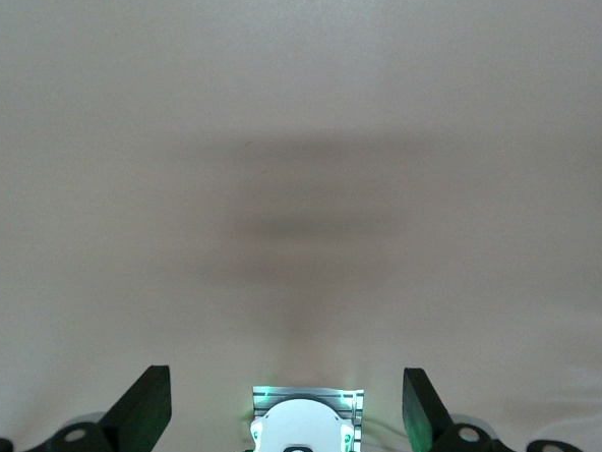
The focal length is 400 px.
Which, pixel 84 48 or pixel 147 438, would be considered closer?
pixel 147 438

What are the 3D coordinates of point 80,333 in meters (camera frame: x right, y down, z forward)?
(-0.368, 0.180, 0.666)

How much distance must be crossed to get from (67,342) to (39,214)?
0.777 feet

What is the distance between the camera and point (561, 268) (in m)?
0.563

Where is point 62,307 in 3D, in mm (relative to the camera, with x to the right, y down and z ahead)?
(-386, 133, 646)

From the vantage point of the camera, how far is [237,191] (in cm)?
54.7

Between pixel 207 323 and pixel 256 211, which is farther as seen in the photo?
pixel 207 323

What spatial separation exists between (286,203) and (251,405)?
0.399 m

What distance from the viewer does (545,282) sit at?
1.886 ft

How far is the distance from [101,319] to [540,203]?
691mm

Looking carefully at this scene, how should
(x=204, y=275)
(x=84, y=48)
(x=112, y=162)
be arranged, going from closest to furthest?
(x=84, y=48)
(x=112, y=162)
(x=204, y=275)

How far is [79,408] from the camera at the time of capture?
0.741m

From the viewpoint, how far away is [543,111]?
47.8 cm

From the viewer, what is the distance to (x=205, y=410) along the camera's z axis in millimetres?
726

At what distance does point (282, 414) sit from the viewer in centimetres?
67.3

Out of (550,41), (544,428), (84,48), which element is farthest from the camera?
(544,428)

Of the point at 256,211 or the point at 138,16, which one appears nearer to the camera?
the point at 138,16

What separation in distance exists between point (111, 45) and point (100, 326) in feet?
1.428

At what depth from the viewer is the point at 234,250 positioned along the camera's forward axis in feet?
1.919

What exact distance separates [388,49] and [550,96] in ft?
0.683

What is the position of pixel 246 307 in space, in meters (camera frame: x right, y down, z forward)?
(-0.085, 0.129, 0.625)

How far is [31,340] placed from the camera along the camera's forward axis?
67.8 centimetres

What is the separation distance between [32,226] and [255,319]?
1.176ft
